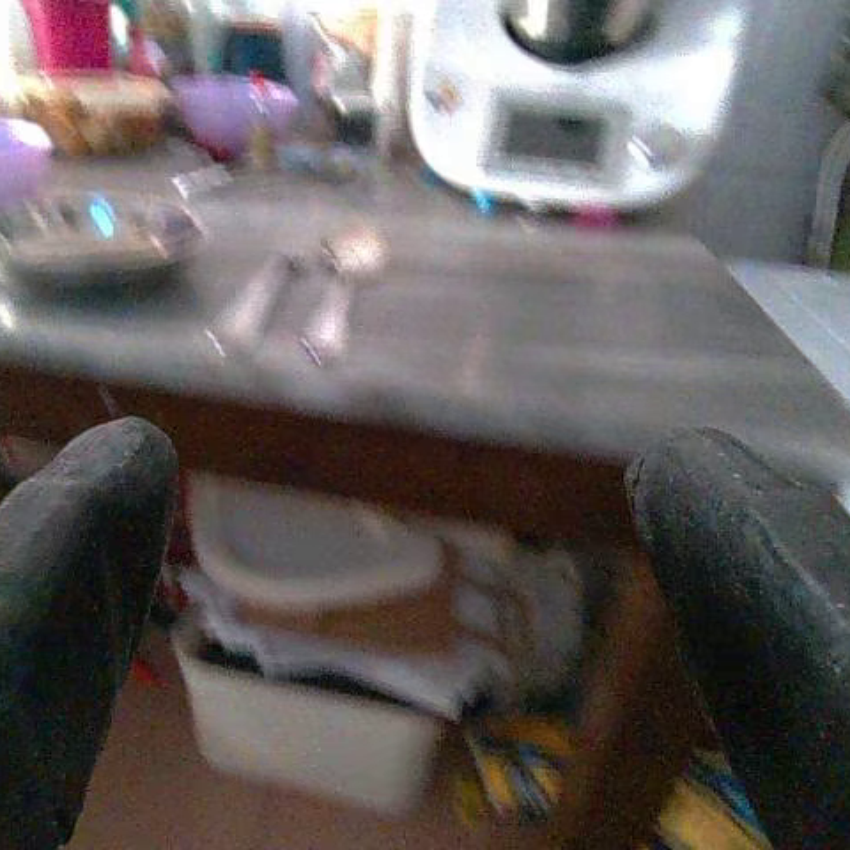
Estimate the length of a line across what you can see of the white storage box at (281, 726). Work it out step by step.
Real size ≈ 30.7 cm
Edges: (188, 690), (427, 782)
Size in pixels = √((427 − 188)² + (782 − 690)²) = 256 px
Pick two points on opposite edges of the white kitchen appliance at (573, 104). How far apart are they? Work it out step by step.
Real size ≈ 27.6 cm
Edges: (409, 104), (726, 104)
Size in pixels = 726 − 409 = 317 px
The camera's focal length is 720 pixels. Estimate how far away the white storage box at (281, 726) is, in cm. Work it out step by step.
Depth = focal length × real size / size in pixels = 720 × 30.7 / 256 = 86.3 cm
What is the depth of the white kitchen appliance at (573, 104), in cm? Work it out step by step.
Depth = focal length × real size / size in pixels = 720 × 27.6 / 317 = 62.7 cm
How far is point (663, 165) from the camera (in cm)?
61.7
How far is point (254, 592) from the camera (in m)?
0.808
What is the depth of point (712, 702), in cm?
7.9
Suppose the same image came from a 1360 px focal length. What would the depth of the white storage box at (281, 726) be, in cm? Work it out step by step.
Depth = focal length × real size / size in pixels = 1360 × 30.7 / 256 = 163.1 cm
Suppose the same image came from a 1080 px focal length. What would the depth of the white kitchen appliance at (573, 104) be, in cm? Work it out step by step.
Depth = focal length × real size / size in pixels = 1080 × 27.6 / 317 = 94.0 cm
